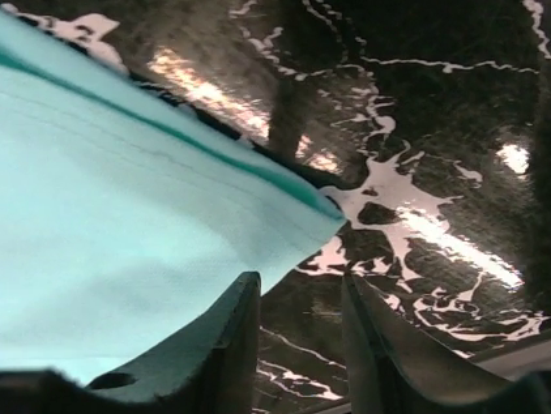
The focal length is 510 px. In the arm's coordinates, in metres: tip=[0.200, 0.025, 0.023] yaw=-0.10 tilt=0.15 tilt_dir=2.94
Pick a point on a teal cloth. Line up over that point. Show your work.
Teal cloth: pixel (69, 217)
Spot straight below the gripper: (305, 255)
Gap right in the picture ≈ -0.079 m
Gap up in the picture ≈ 0.001 m
Picture right, in the arm's axes = (cos(yaw), sin(yaw)) = (cos(-0.10), sin(-0.10)) = (0.995, -0.100)
Picture up, in the arm's axes = (-sin(yaw), cos(yaw)) = (0.100, 0.995)
Move = gap right × picture right + gap up × picture up = -0.079 × (0.995, -0.100) + 0.001 × (0.100, 0.995) = (-0.079, 0.009) m
New position = tip + move = (0.200, 0.025) + (-0.079, 0.009) = (0.121, 0.034) m
Distance to move = √((-0.079)² + 0.009²) = 0.080 m
Lined up before the move (within 0.02 m)? 0.080 ≥ 0.02, so no
